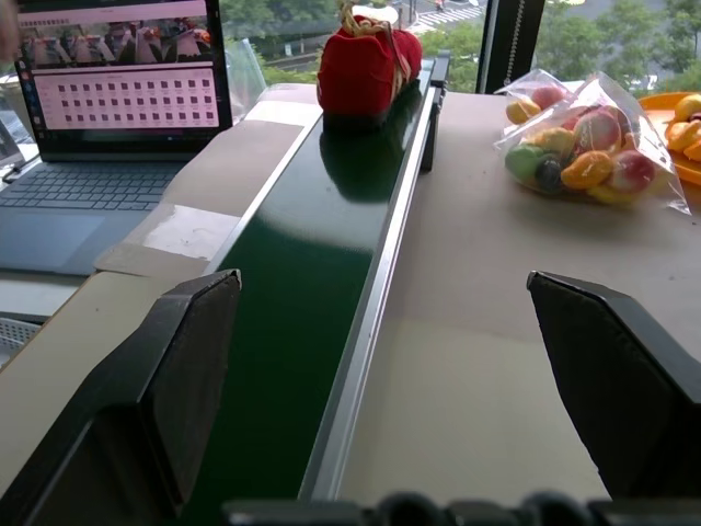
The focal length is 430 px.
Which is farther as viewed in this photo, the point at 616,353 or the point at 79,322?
the point at 79,322

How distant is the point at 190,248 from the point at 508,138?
29.1cm

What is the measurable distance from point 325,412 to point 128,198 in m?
0.520

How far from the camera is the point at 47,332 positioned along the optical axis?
11.13 inches

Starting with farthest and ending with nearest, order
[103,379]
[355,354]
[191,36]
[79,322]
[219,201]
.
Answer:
[191,36] → [219,201] → [79,322] → [355,354] → [103,379]

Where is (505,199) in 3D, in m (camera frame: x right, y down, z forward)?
(0.138, -0.058, 0.382)

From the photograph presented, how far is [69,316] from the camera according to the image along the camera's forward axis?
29.3cm

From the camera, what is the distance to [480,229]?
14.00 inches

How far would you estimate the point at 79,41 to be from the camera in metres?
0.603

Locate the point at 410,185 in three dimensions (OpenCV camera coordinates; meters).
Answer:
(0.040, -0.054, 0.290)

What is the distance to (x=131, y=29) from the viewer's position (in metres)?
0.588

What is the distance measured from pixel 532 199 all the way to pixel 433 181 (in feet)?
0.304

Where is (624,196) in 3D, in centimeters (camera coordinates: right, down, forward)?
(22.4, -5.6, 34.8)

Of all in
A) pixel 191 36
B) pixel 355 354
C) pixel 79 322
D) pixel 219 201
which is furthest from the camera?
pixel 191 36

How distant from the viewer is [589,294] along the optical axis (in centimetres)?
8.0

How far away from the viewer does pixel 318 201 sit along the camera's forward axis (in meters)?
0.287

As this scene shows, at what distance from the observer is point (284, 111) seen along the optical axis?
0.556 m

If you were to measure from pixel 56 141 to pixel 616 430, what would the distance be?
809mm

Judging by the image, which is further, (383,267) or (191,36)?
(191,36)

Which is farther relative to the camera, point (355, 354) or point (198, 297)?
point (355, 354)

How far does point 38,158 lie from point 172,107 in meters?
0.271

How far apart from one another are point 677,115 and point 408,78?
301mm

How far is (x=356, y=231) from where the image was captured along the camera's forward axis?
25.5 cm
